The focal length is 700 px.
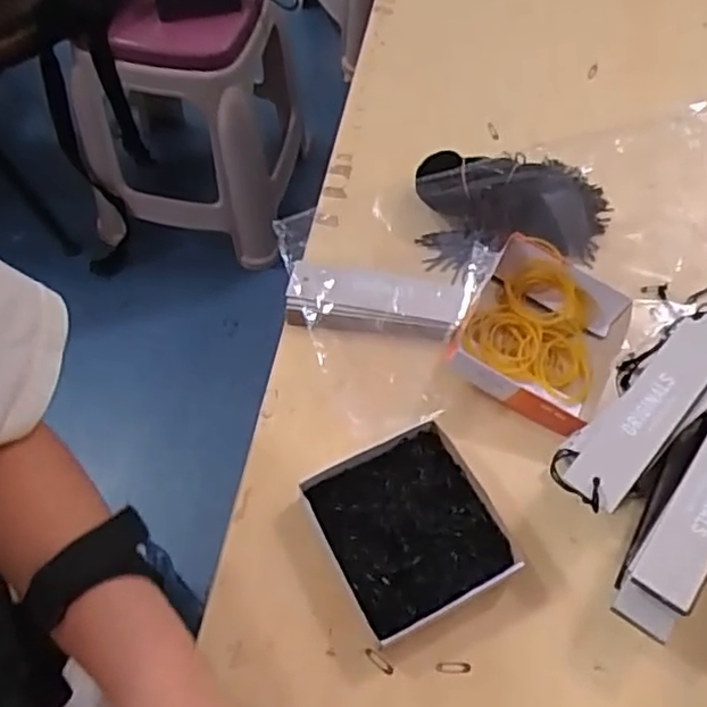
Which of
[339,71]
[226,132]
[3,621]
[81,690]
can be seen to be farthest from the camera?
[339,71]

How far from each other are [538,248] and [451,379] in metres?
0.111

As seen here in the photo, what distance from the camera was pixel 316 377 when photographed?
488mm

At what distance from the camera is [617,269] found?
524 mm

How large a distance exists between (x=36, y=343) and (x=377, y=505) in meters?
0.219

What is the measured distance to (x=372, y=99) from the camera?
972mm

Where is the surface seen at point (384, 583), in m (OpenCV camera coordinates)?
(0.018, 0.134, 0.406)

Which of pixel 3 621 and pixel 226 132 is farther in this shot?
pixel 226 132

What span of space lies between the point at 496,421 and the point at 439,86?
1.733ft

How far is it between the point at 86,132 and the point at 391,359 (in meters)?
1.000

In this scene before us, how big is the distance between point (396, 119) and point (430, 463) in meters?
0.622

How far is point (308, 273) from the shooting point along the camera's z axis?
19.78 inches

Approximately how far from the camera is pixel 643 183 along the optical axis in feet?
1.878

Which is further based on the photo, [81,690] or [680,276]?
[680,276]

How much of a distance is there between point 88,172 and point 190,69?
31.5 centimetres

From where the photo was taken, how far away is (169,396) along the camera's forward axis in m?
1.296

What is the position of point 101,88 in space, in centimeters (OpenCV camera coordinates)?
(-42.3, -44.6, 117.2)

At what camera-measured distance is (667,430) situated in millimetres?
388

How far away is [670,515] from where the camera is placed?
381 millimetres

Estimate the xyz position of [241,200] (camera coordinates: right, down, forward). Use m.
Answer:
(-0.213, -0.291, 1.326)

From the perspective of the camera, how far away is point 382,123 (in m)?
0.963

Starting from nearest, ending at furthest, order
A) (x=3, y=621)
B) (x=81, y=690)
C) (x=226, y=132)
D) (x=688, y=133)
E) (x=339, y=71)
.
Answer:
(x=3, y=621), (x=81, y=690), (x=688, y=133), (x=226, y=132), (x=339, y=71)

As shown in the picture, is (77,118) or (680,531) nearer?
(680,531)
